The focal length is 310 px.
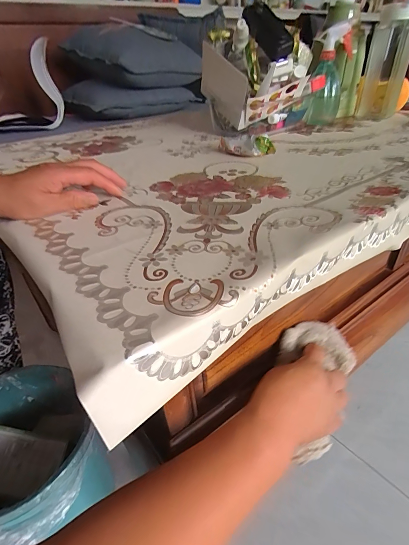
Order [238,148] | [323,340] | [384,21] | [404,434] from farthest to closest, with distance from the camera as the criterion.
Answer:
1. [384,21]
2. [404,434]
3. [238,148]
4. [323,340]

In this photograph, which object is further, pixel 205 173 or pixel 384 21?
pixel 384 21

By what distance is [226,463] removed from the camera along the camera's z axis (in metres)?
0.233

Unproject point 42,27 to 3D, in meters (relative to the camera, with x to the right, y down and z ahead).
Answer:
(-0.711, -1.068, 1.464)

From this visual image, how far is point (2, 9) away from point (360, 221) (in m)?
1.922

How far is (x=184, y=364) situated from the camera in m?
0.206

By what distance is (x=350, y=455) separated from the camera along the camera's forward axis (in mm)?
584

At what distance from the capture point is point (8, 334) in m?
0.546

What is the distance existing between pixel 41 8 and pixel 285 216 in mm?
1903

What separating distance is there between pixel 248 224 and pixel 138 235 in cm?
11.4

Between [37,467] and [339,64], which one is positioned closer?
[37,467]

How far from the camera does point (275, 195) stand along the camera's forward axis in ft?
1.303

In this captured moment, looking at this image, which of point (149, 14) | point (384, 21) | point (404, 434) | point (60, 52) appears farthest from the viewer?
point (149, 14)

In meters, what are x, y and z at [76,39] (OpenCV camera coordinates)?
(-0.547, -0.989, 1.422)

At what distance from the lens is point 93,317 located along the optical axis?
212mm

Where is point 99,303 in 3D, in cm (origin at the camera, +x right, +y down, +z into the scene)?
(-7.7, 2.4, 22.5)

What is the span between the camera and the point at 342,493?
0.537 meters

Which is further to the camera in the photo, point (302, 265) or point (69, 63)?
point (69, 63)

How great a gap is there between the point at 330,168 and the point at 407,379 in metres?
0.562

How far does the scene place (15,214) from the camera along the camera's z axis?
35.0 centimetres

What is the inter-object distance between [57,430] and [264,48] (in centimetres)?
75.6

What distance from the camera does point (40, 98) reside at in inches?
60.81

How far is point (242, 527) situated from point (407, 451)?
0.363m
